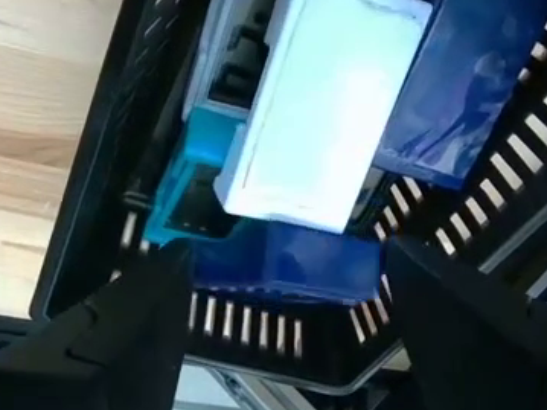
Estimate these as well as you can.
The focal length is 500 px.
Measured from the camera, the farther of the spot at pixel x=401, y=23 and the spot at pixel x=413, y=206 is the spot at pixel x=413, y=206.
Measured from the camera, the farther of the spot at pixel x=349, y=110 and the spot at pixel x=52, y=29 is the spot at pixel x=52, y=29.
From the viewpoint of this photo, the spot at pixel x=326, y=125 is 144 mm away.
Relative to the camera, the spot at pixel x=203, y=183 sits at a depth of 161 mm.
